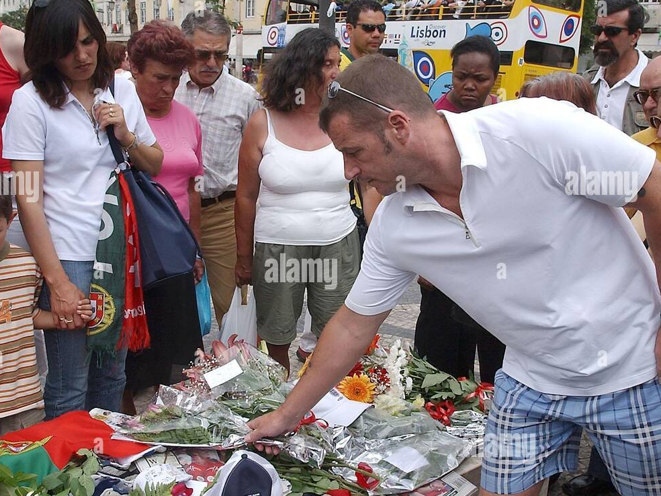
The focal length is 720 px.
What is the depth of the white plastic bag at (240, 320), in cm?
405.1
